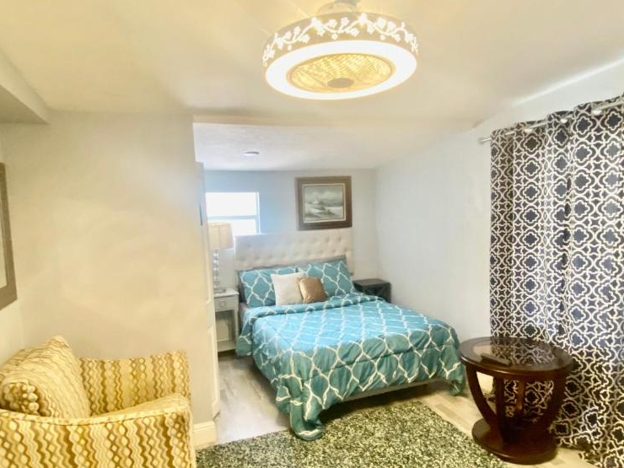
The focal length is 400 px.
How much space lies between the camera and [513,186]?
274cm

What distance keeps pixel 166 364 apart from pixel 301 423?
974 mm

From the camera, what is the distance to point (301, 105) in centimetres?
255

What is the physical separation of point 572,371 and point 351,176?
3.27 meters

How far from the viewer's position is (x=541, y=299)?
257cm

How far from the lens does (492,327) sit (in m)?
2.94

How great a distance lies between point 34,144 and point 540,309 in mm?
3292

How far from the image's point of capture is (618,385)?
2.10 m

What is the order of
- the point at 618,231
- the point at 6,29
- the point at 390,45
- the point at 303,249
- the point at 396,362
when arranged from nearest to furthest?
the point at 390,45 → the point at 6,29 → the point at 618,231 → the point at 396,362 → the point at 303,249

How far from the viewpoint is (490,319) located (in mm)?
3063

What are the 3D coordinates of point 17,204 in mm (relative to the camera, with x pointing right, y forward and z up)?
(-1706, 2326, 164)

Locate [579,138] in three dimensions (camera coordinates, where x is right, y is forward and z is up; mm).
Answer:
(1525, 2283, 535)

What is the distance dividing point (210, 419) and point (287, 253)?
7.59 ft

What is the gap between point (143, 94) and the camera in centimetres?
221

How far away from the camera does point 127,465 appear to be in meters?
1.62

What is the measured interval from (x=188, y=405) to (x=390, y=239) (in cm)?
331

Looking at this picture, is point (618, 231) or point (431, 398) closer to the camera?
point (618, 231)

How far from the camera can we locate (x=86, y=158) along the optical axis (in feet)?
8.00

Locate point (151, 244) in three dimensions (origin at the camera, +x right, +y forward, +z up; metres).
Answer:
(-1.03, 2.56, -0.08)

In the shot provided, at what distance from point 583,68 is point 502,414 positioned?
201 centimetres

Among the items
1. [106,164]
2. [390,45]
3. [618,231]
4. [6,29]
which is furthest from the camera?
[106,164]

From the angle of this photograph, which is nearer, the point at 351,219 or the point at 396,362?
the point at 396,362

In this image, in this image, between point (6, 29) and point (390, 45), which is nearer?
point (390, 45)
